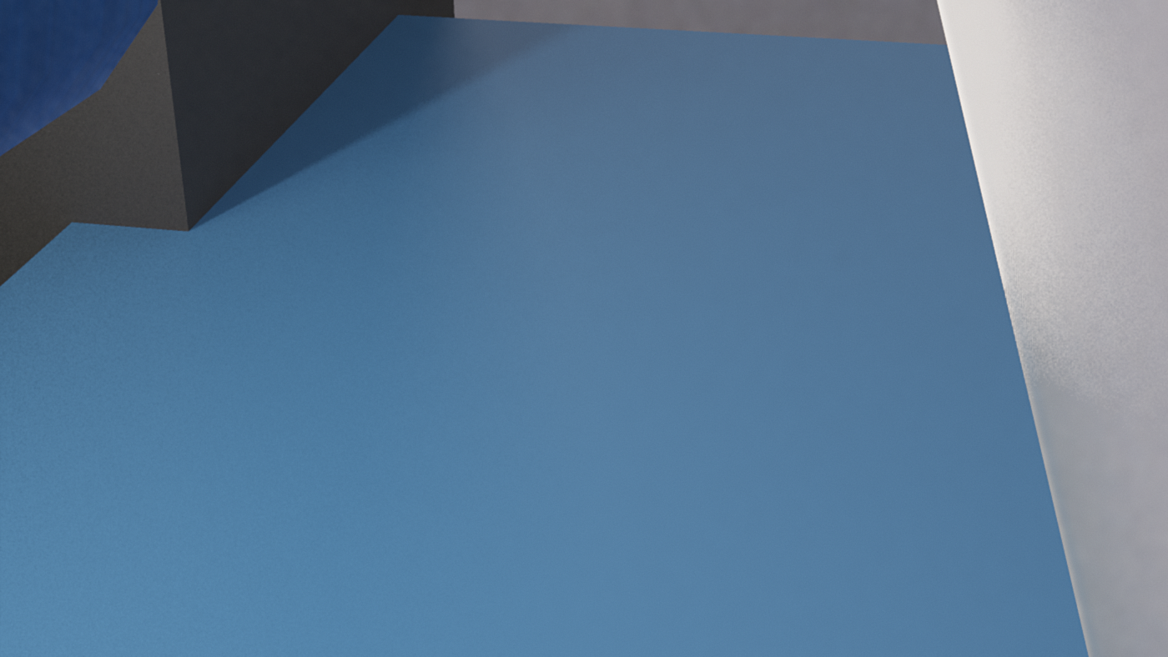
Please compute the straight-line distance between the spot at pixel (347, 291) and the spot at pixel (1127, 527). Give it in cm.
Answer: 72.7 centimetres
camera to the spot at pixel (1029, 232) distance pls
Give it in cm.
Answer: 28.6 centimetres
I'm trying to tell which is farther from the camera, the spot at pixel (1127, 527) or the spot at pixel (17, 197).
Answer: the spot at pixel (17, 197)
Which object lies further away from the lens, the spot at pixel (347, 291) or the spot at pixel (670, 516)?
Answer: the spot at pixel (347, 291)
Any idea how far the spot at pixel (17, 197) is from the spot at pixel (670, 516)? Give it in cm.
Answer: 48.9 centimetres
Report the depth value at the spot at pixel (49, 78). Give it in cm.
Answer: 24.2 centimetres
